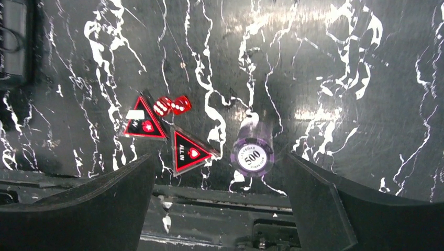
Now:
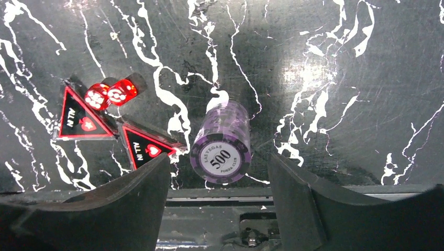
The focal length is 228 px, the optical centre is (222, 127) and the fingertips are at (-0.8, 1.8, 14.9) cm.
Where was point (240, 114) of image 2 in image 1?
[267, 131]
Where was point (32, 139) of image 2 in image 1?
[100, 134]
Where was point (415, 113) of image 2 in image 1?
[402, 147]
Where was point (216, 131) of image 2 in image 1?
[251, 136]
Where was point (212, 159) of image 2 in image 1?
[246, 157]
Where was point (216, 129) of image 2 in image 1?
[251, 136]
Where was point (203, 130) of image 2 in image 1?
[242, 136]
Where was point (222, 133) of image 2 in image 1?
[256, 138]
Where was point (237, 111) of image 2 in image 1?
[265, 128]
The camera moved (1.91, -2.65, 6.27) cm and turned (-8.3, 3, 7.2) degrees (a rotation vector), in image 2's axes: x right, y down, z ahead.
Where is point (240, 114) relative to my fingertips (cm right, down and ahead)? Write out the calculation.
Match in image 1: (267, 131)
Lens distortion: small
With the camera's turn undone = (267, 131) rotated by (8.3, -3, -7.2) degrees = (253, 93)
Parallax in y = 93 - 114 = -21 px
Pixels from centre = 93 - 127 = -34 px
Depth = (focal length · move down - pixels from centre · move ahead) / parallax = (228 · (-2.65) - (-34) · 6.27) / (-21) = (-604.2 - (-213.18)) / (-21) = -391.02 / (-21) = 18.6 cm
Right of the camera = (x - centre x) · depth / focal length = (240 - 222) · 18.6 / 228 = 1.5 cm
Down from the camera = (y - centre y) · depth / focal length = (114 - 127) · 18.6 / 228 = -1.1 cm
From the fingertips = (right, down, depth) - fingertips = (1.5, -1.1, 18.6) - (-0.8, 1.8, 14.9) = (2.3, -2.9, 3.7) cm
Is that point where the fingertips would close? no
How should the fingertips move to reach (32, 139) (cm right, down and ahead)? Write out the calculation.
Match in image 1: (100, 134)
Lens distortion: small
With the camera's turn undone = (100, 134) rotated by (8.3, -3, -7.2) degrees = (84, 117)
Parallax in x = 84 - 32 = 52 px
Pixels from centre = 84 - 222 = -138 px
Depth = (focal length · move right - pixels from centre · move ahead) / parallax = (228 · 1.91 - (-138) · 6.27) / 52 = (435.48 - (-865.26)) / 52 = 1300.74 / 52 = 25.0 cm
Right of the camera ≈ -21.1 cm
Down from the camera ≈ 1.3 cm
From the fingertips = (right, down, depth) - fingertips = (-21.1, 1.3, 25.0) - (-0.8, 1.8, 14.9) = (-20.3, -0.5, 10.1) cm
Is that point where the fingertips would close? no
